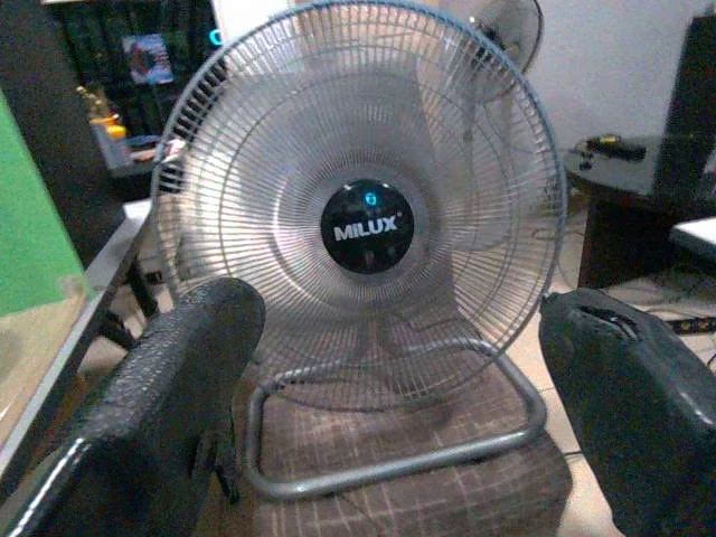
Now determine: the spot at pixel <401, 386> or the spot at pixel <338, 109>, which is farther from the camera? That's the spot at pixel <401, 386>.
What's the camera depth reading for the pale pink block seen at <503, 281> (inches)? This photo doesn't show any pale pink block.
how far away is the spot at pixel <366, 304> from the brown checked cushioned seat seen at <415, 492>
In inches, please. Best guess: 9 inches.
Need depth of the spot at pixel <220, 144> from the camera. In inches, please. Roughly 17 inches.
